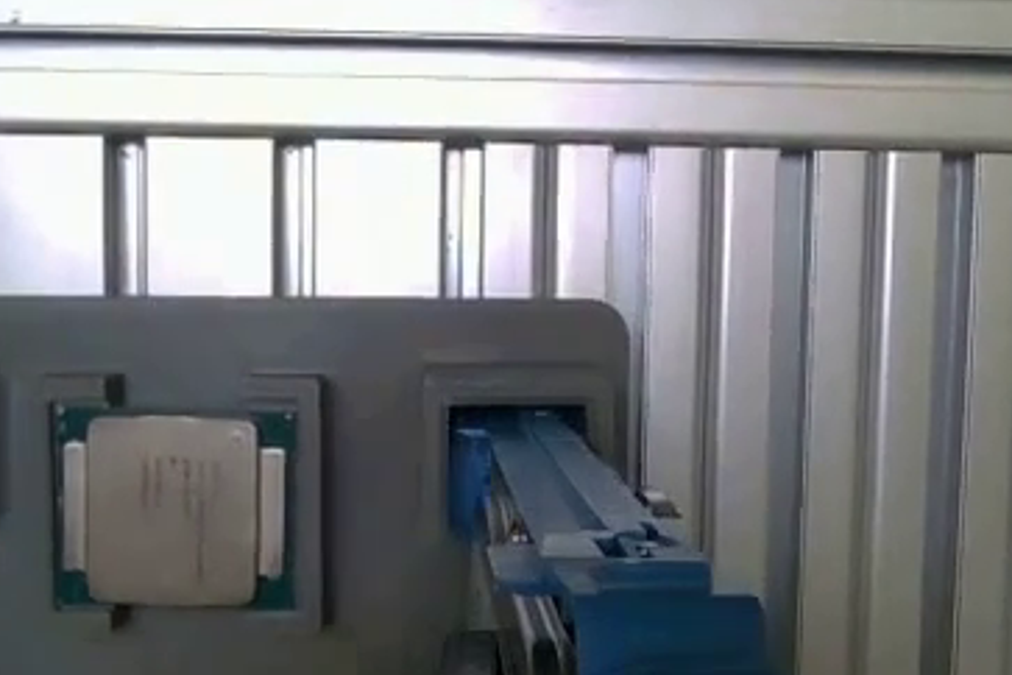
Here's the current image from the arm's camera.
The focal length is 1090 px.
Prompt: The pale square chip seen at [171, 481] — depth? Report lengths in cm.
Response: Around 23.9 cm.

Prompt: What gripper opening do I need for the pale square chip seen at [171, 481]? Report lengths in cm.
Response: Best guess: 3.7 cm.

